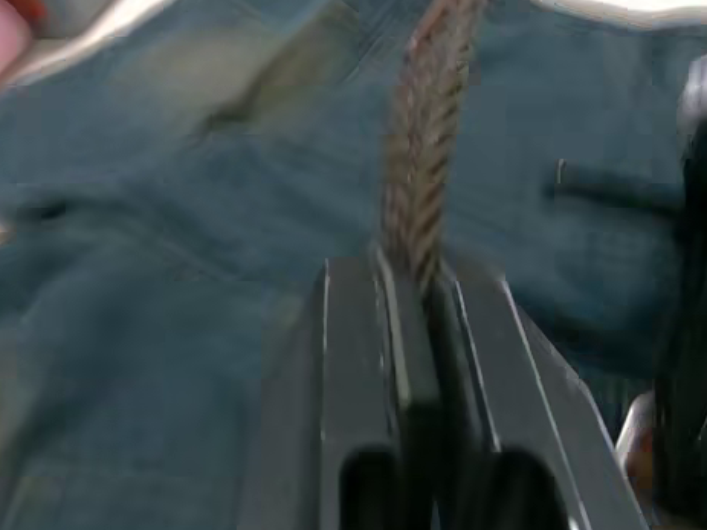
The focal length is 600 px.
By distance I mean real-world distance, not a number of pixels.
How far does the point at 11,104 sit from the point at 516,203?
345 millimetres

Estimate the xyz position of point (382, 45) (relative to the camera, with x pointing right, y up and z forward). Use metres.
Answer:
(0.017, 0.132, 0.357)

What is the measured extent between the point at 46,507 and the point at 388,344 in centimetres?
21.1

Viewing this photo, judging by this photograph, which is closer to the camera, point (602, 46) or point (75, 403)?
point (75, 403)

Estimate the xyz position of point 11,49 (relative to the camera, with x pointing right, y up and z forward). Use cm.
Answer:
(-25.1, 15.8, 43.6)

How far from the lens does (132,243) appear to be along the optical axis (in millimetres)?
277

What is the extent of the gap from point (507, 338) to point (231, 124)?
0.288 metres

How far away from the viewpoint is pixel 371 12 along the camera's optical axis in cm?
36.7

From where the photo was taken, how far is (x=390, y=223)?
8.1 centimetres

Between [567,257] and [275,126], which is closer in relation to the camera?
[567,257]

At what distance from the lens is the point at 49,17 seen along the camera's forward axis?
0.448 metres

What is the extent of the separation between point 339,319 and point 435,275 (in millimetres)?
15

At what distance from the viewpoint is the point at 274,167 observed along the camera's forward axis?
0.305 m

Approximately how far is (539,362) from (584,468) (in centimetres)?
1.2

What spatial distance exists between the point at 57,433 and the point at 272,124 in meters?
0.183

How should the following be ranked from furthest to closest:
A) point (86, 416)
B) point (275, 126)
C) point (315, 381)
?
1. point (275, 126)
2. point (86, 416)
3. point (315, 381)

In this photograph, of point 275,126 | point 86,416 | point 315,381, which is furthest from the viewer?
point 275,126

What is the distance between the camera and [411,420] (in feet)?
0.200

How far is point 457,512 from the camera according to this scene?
0.210ft

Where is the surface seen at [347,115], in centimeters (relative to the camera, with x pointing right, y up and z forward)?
(-0.4, 8.2, 32.7)

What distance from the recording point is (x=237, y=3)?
0.434 m

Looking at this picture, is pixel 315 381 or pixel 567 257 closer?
pixel 315 381

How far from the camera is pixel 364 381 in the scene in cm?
6.1
